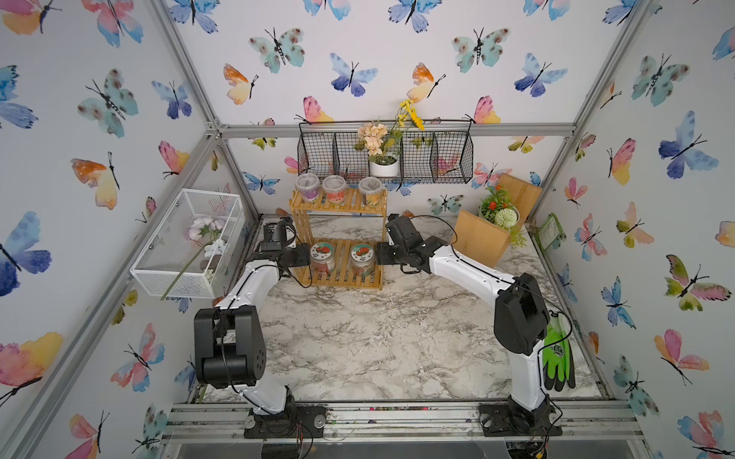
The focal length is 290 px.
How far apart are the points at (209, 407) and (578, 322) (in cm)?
116.9
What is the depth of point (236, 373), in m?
0.46
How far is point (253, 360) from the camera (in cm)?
46.2
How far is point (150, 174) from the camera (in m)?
0.77
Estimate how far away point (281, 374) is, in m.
0.83
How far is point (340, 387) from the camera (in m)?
0.81
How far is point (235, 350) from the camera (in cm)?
45.9
